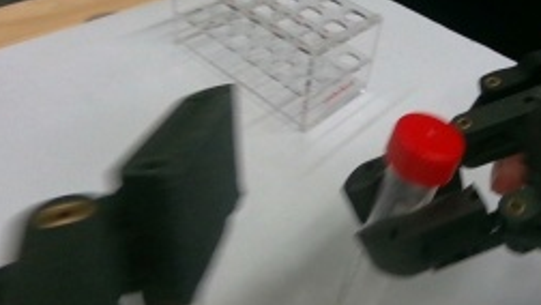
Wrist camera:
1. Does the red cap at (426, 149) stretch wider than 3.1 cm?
No.
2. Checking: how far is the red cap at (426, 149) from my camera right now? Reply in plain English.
From the lens, the red cap at (426, 149) is about 13.0 cm away.
